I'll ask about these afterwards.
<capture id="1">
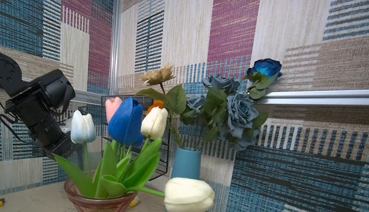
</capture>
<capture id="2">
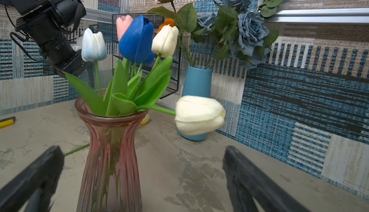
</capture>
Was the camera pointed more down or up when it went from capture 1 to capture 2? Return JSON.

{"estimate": "down"}

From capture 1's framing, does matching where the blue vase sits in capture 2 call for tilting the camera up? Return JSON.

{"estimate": "no"}

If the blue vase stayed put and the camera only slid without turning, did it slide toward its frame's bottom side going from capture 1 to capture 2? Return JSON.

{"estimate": "yes"}

